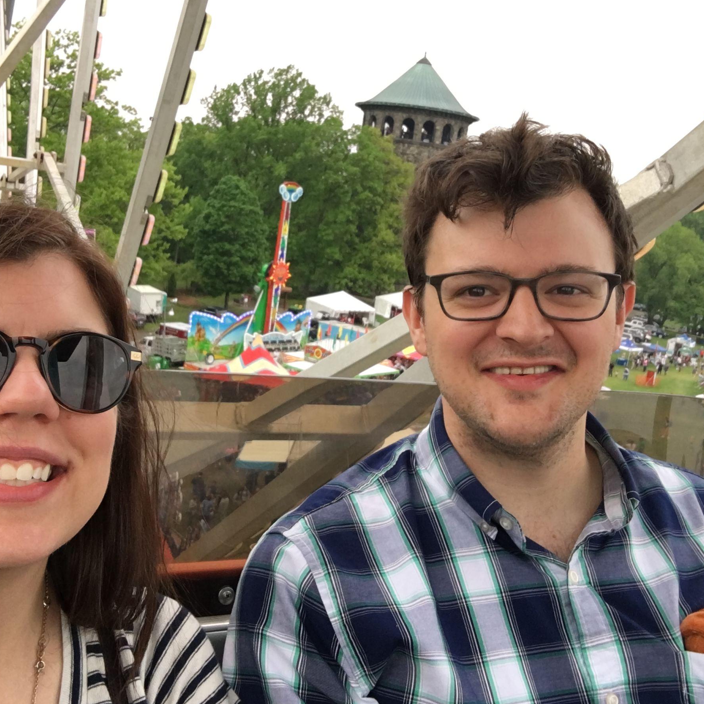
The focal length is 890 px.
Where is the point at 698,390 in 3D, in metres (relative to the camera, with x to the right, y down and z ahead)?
(12.19, 1.34, 31.33)

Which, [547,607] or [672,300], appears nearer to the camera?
[547,607]

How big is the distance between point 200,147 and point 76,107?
26.2 meters

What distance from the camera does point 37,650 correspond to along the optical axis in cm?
123

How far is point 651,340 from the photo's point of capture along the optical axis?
1395 inches

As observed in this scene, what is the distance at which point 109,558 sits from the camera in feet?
4.56

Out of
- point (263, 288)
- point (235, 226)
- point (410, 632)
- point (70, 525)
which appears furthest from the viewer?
point (235, 226)

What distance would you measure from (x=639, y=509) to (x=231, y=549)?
929mm

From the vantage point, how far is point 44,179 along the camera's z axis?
8.98m

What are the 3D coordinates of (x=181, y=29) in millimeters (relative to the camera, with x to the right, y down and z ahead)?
(-811, -1530, 4203)

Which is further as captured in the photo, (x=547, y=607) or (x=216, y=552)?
(x=216, y=552)

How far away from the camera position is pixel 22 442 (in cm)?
110

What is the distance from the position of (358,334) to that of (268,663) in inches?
1051

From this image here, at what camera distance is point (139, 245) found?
5701 millimetres

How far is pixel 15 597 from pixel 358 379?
4.44 feet

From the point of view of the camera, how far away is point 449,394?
1.62 m

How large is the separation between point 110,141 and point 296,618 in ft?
74.1

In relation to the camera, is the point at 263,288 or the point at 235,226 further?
the point at 235,226

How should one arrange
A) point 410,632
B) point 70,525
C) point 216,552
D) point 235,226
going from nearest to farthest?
point 70,525, point 410,632, point 216,552, point 235,226

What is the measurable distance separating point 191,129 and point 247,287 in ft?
20.8

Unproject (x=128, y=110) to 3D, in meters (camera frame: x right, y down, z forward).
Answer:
(-5.90, -6.39, 23.39)

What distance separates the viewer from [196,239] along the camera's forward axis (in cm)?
3265

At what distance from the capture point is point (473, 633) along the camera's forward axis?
1.43 meters
